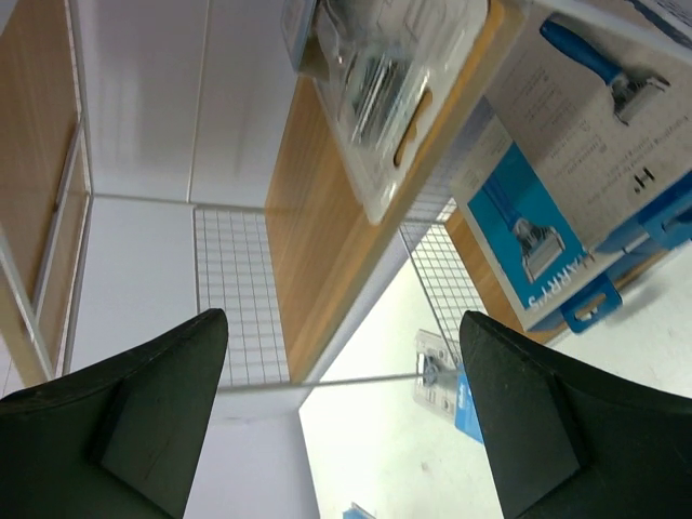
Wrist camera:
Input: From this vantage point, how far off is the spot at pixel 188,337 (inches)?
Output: approx. 4.6 inches
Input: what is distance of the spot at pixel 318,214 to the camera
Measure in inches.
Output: approx. 11.1 inches
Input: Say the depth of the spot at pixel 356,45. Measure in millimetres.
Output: approx. 197 millimetres
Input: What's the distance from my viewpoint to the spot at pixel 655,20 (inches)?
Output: approx. 10.0 inches
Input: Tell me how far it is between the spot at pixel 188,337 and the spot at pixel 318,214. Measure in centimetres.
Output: approx. 17.6 centimetres
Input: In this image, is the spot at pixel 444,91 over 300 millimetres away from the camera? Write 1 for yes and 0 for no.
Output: 0
